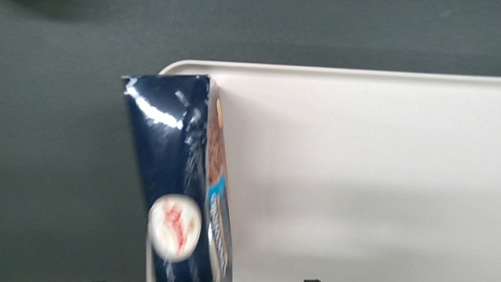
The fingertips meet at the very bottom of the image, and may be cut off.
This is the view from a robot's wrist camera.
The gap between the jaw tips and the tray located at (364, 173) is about 191 millimetres.
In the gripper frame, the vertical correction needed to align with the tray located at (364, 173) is 31 millimetres up.
